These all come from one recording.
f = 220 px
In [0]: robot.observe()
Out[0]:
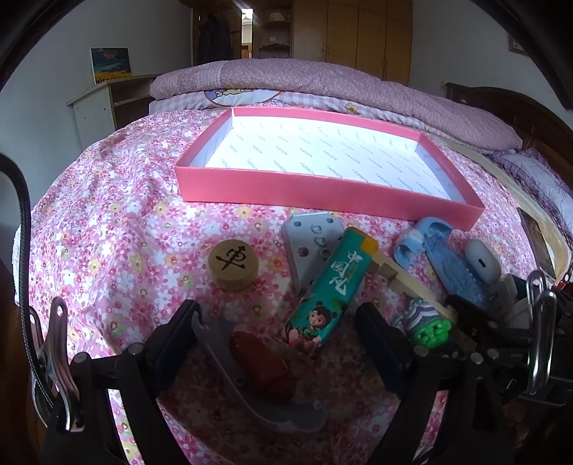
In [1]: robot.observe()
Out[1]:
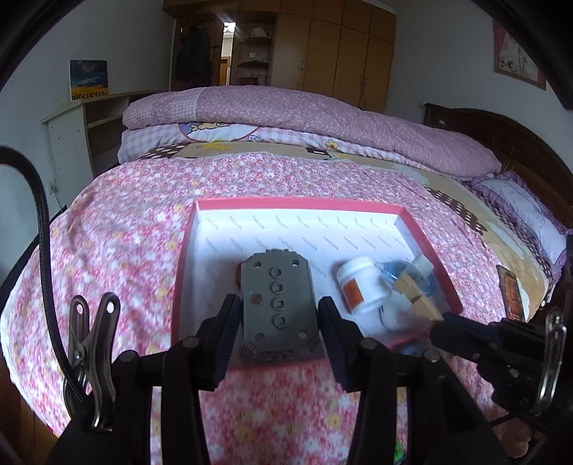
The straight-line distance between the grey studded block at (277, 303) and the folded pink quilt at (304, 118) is 71 centimetres.
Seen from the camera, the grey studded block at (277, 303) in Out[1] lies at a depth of 12 centimetres.
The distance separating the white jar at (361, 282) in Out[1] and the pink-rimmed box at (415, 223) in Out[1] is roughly 15 centimetres.
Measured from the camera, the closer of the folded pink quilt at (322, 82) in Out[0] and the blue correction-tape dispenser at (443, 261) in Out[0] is the blue correction-tape dispenser.
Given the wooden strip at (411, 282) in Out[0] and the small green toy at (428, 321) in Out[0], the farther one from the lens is the wooden strip.
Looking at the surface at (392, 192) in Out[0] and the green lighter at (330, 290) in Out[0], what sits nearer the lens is the green lighter at (330, 290) in Out[0].
